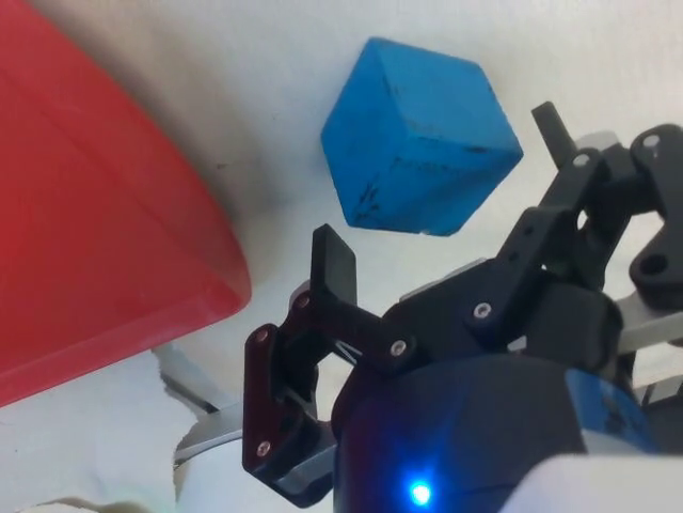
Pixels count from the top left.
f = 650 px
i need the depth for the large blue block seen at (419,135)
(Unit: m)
About 0.209 m.
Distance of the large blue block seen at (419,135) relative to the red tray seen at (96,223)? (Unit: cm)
About 14.8 cm.
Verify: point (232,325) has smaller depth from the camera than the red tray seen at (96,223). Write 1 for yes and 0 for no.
0
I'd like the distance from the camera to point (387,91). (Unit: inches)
About 8.6 in.
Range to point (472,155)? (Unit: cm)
About 22.2 cm.
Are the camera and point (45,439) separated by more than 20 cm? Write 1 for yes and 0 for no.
1
